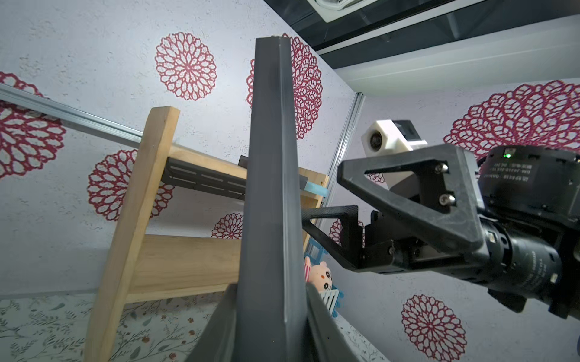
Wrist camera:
Checking: how far is pixel (289, 128) from my camera right now in centimetres?
Answer:
approximately 10.9 centimeters
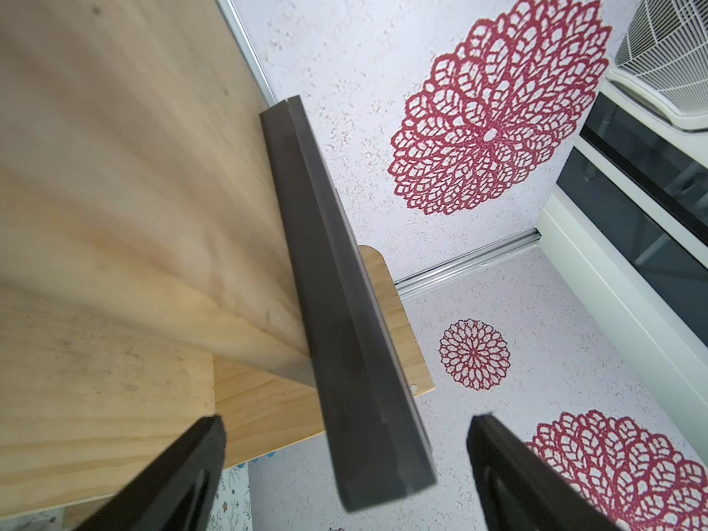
Checking: how far is pixel (520, 89) from my camera right now in centimetres?
Answer:
approximately 45.3 centimeters
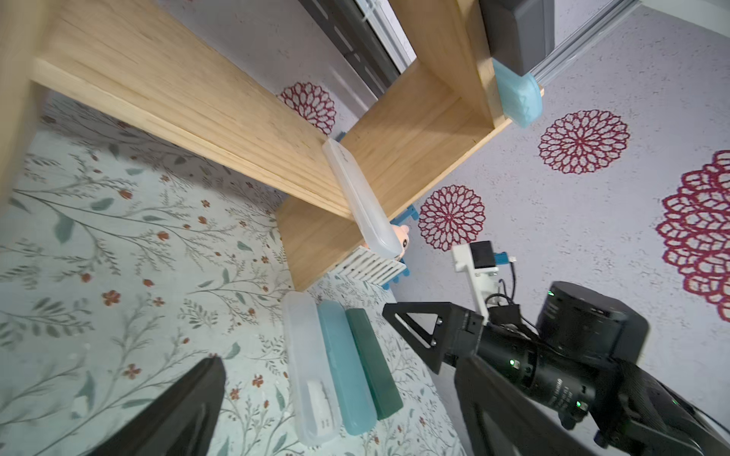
Checking: how far is pixel (244, 273) from my camera right now in centimetres?
Answer:
approximately 42.6 centimeters
